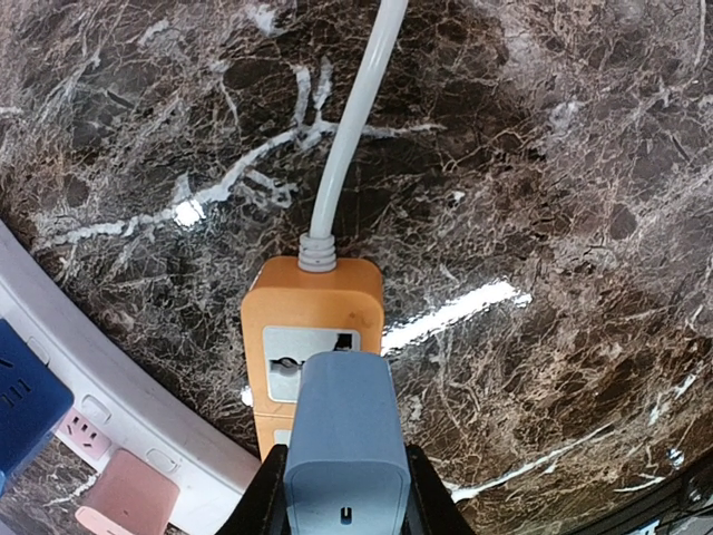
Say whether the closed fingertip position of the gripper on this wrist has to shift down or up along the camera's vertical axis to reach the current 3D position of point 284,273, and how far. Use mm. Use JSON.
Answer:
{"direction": "up", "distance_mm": 50}

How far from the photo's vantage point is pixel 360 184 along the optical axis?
0.140 meters

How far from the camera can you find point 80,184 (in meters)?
0.144

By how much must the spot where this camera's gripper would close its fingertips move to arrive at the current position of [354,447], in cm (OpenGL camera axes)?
(0.2, 1.4, 1.8)

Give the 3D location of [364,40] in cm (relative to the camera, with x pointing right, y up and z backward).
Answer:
(0.7, 8.2, -12.0)

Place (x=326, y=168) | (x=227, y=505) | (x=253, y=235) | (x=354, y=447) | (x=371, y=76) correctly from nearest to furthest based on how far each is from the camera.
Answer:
1. (x=354, y=447)
2. (x=371, y=76)
3. (x=326, y=168)
4. (x=253, y=235)
5. (x=227, y=505)

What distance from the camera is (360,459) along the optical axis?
72mm

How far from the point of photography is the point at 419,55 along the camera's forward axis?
0.398ft

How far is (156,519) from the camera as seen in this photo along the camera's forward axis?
143 millimetres

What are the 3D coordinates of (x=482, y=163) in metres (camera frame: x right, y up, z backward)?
(0.051, 0.039, -0.134)

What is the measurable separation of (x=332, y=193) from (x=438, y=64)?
2.44 inches

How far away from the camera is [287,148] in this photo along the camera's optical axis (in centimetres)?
13.6

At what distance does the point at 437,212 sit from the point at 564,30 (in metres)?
0.092

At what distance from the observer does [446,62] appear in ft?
0.399

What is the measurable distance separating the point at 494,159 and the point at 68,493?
0.414m

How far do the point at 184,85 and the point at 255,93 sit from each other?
0.030 metres

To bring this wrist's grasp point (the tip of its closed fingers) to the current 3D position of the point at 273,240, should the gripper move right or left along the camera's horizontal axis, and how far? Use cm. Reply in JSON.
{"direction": "left", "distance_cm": 2.9}

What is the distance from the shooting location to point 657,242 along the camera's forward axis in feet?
0.454

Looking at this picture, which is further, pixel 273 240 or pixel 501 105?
pixel 273 240

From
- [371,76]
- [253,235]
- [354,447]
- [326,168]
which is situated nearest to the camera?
[354,447]

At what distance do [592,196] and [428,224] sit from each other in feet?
0.238

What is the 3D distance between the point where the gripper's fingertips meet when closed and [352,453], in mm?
24

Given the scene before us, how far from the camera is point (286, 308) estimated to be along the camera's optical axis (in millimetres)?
125

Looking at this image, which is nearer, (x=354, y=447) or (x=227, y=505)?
(x=354, y=447)

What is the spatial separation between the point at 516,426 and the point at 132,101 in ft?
0.788

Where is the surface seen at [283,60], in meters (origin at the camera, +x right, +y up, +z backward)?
(-0.023, 0.076, -0.124)

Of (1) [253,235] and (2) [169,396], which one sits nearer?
(1) [253,235]
